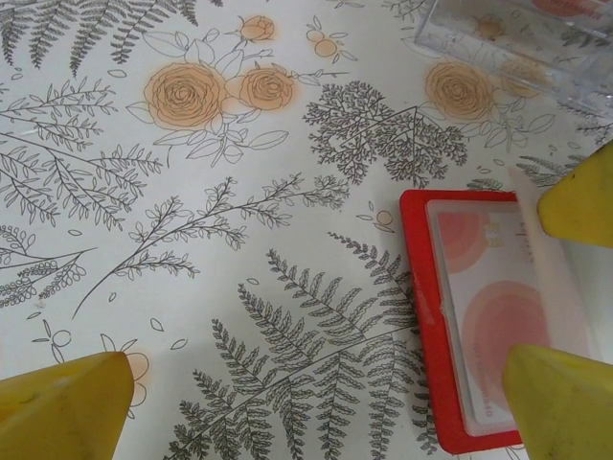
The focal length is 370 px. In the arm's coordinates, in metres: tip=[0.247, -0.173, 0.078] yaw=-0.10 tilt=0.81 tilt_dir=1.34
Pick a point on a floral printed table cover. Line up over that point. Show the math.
Floral printed table cover: at (209, 158)
Spot straight below the gripper: (295, 367)
Error right in the picture ≈ -0.042 m
Error up in the picture ≈ 0.094 m
Picture right, in the arm's axes = (cos(yaw), sin(yaw)) = (cos(-0.10), sin(-0.10)) = (0.995, -0.100)
Picture up, in the arm's axes = (-sin(yaw), cos(yaw)) = (0.100, 0.995)
Move = error right · picture right + error up · picture up = -0.042 · (0.995, -0.100) + 0.094 · (0.100, 0.995) = (-0.032, 0.098) m
Goal = tip + move = (0.247, -0.173) + (-0.032, 0.098) = (0.215, -0.075) m
Length of the move = √((-0.032)² + 0.098²) = 0.103 m
Lined up to begin with (within 0.02 m)? 0.103 ≥ 0.02, so no
